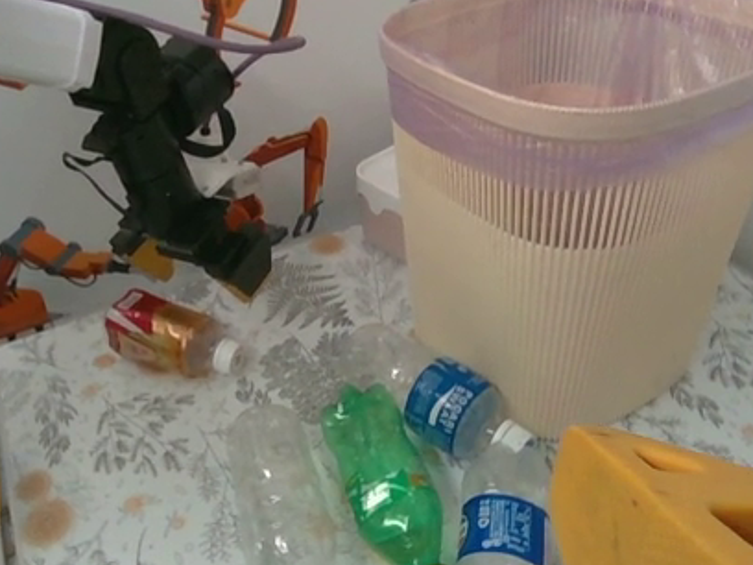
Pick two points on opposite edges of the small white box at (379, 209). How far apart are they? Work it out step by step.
Real size ≈ 10.3 cm
Opposite edges: (374, 156), (384, 249)
Apparent size = √((384 - 374)² + (249 - 156)²) = 94 px
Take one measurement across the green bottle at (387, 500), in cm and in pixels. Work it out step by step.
Real size ≈ 5.7 cm
Opposite edges: (354, 513), (432, 484)
Apparent size = √((432 - 354)² + (513 - 484)²) = 83 px
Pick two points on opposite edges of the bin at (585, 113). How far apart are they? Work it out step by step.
Real size ≈ 25.3 cm
Opposite edges: (392, 114), (731, 246)
Apparent size = √((731 - 392)² + (246 - 114)²) = 364 px
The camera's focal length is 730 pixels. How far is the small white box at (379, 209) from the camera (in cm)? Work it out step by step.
Distance from the camera = focal length × real size / apparent size = 730 × 10.3 / 94 = 80.0 cm
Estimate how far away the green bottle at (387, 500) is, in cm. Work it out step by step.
Distance from the camera = focal length × real size / apparent size = 730 × 5.7 / 83 = 50.1 cm
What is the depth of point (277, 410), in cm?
57.4
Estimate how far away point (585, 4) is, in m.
0.622
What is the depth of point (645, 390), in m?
0.571
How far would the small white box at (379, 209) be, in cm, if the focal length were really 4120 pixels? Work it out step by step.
Distance from the camera = focal length × real size / apparent size = 4120 × 10.3 / 94 = 451.4 cm
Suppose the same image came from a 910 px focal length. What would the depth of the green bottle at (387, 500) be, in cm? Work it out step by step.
Distance from the camera = focal length × real size / apparent size = 910 × 5.7 / 83 = 62.5 cm
